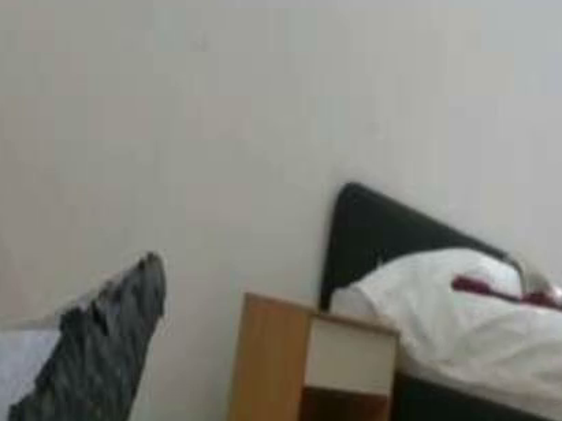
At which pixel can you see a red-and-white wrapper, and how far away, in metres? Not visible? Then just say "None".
None
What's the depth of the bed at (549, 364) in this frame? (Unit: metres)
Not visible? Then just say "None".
Approx. 1.66 meters.
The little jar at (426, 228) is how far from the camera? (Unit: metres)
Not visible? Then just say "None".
None
